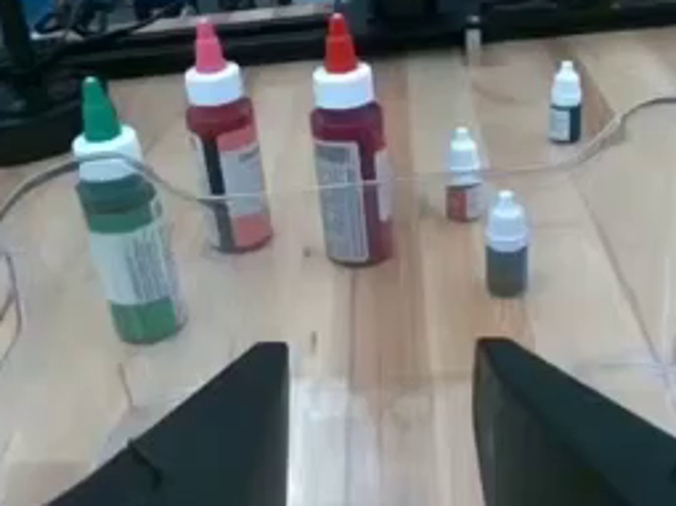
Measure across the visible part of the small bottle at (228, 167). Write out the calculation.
Actual size ≈ 11.9 cm
Edge pixels: (204, 22), (242, 250)
Size in the image = √((242 − 204)² + (250 − 22)²) = 231 px
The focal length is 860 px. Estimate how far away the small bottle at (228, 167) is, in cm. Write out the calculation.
Depth = focal length × actual size ÷ size in the image = 860 × 11.9 ÷ 231 = 44.3 cm
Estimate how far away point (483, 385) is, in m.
0.099
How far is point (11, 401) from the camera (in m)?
0.369
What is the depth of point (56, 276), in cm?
45.9
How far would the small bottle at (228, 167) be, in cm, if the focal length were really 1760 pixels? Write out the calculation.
Depth = focal length × actual size ÷ size in the image = 1760 × 11.9 ÷ 231 = 90.7 cm
